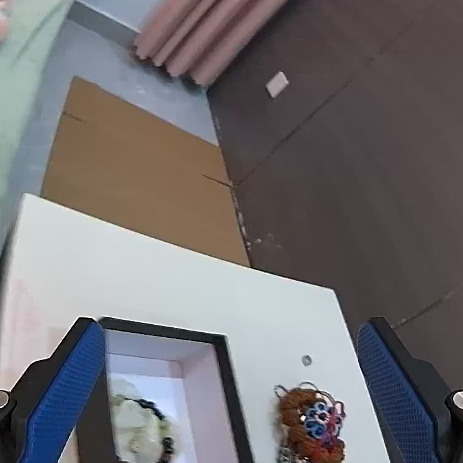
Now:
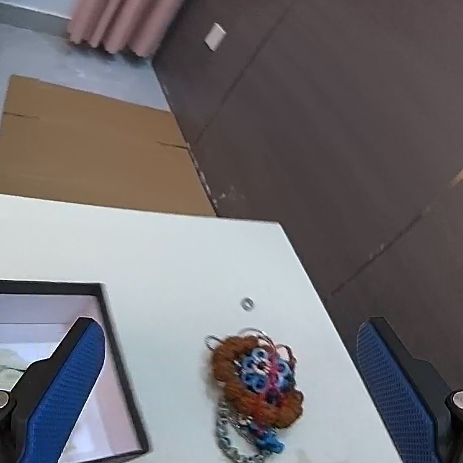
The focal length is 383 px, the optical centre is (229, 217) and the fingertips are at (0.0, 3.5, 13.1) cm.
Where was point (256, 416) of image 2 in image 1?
[313, 457]
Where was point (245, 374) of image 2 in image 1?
[307, 422]
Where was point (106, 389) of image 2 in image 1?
[216, 426]
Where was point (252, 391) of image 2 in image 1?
[312, 437]
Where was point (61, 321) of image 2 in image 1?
[170, 359]
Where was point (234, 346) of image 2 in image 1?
[299, 396]
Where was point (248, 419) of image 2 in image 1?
[304, 460]
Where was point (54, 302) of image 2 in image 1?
[179, 345]
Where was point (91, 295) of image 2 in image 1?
[210, 343]
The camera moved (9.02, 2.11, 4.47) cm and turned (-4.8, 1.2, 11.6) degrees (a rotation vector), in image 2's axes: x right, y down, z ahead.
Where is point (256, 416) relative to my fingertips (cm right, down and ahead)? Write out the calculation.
Match in image 1: (313, 457)
Lens distortion: too large to triangulate
Estimated depth ~ 27.0 cm
Right of the camera ~ 2.1 cm
Down from the camera ~ 15.5 cm
Offset = (right, down, depth) - fingertips = (2.1, 15.5, 27.0) - (0.0, 3.5, 13.1) = (2.1, 12.0, 13.9) cm
Between the fingers? no
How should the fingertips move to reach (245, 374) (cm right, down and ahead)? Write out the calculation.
Match in image 1: (307, 422)
Lens distortion: too large to triangulate
Estimated depth ~ 29.7 cm
Right of the camera ~ 1.3 cm
Down from the camera ~ 13.0 cm
Offset = (right, down, depth) - fingertips = (1.3, 13.0, 29.7) - (0.0, 3.5, 13.1) = (1.3, 9.5, 16.6) cm
Between the fingers? no
